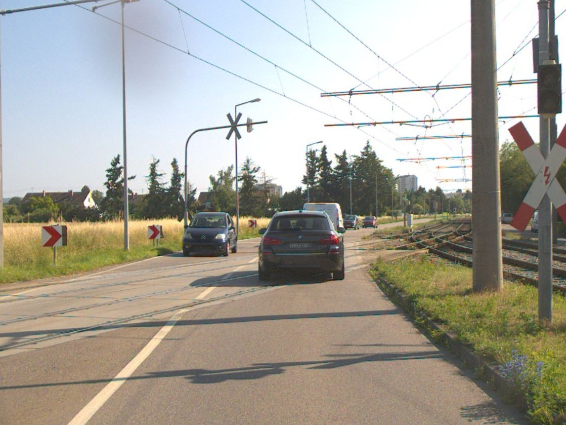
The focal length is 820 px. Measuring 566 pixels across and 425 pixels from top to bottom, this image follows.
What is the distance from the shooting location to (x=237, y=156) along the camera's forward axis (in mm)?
53877

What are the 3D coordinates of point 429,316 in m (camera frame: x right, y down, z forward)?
(1.93, 1.30, 10.73)

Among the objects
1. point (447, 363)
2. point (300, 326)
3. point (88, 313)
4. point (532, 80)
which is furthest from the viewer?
point (532, 80)

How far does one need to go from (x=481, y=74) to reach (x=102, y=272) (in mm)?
11824

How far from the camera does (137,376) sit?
731 centimetres

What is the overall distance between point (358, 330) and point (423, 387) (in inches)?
127

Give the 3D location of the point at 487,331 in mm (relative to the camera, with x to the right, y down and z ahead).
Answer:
(2112, 1166, 8433)

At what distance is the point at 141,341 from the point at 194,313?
7.55 ft

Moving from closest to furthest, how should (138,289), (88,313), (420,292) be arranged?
(88,313), (420,292), (138,289)

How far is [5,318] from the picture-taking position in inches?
443

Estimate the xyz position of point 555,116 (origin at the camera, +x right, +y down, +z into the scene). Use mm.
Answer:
(13121, -4401, 39313)

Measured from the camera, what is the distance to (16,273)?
18.5 meters

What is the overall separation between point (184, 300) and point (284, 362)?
18.5 feet

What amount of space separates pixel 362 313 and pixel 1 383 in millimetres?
6186

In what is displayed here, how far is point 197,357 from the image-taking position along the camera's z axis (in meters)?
8.28

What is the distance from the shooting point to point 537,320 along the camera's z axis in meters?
8.89

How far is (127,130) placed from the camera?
94.9 feet

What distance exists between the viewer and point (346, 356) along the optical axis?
27.6 ft

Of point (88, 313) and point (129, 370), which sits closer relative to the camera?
point (129, 370)

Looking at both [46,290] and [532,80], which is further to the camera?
[532,80]

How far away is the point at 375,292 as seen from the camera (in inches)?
585

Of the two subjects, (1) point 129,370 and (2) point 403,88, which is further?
(2) point 403,88

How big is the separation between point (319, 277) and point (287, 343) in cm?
859
